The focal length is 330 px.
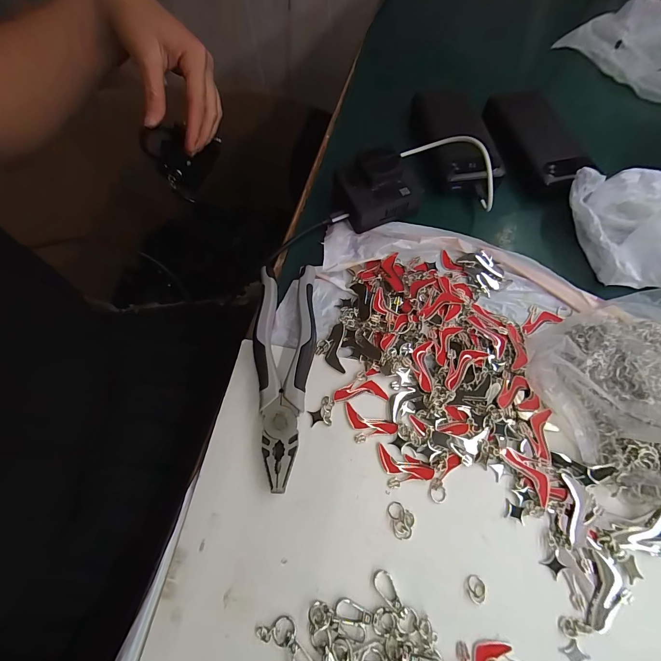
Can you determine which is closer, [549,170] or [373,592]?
[373,592]

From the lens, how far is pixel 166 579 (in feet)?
0.763

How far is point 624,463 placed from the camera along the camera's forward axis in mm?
240

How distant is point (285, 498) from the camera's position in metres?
0.253

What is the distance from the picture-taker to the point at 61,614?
27.9 cm

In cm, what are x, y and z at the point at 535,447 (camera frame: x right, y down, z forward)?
(16.3, 9.3, 26.0)

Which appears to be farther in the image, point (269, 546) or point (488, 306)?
point (488, 306)

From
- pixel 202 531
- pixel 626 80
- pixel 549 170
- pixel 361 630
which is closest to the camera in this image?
pixel 361 630

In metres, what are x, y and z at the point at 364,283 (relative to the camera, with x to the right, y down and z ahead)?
(0.034, -0.047, 0.326)

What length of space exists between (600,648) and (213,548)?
0.887ft

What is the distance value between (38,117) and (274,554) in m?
0.481

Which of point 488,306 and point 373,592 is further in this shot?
point 488,306

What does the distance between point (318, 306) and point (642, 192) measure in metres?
0.330

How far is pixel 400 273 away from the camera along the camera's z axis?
0.327 metres

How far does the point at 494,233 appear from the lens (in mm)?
373

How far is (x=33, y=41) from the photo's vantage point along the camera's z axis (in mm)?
305

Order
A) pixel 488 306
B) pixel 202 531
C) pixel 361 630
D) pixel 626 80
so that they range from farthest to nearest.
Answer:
pixel 626 80 > pixel 488 306 > pixel 202 531 > pixel 361 630

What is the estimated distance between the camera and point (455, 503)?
251mm

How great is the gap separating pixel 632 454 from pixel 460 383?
126 mm

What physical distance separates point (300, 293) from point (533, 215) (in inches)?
10.96

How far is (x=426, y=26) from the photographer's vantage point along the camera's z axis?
0.688m

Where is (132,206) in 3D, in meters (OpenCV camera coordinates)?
(-0.524, -0.330, 0.866)

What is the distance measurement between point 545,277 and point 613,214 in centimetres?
8.9
